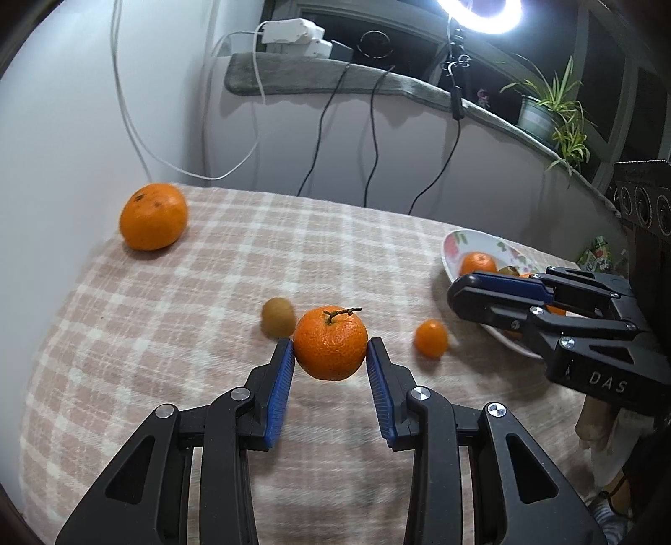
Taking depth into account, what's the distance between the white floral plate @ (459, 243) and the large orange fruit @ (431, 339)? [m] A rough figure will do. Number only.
0.14
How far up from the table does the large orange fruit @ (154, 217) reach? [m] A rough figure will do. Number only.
0.05
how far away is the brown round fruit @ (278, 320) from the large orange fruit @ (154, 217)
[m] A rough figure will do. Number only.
0.14
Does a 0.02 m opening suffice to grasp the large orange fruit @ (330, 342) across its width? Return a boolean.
false
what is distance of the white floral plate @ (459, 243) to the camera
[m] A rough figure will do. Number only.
0.26
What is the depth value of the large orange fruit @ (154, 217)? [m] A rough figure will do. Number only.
0.18
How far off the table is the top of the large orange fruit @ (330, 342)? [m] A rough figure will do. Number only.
0.06
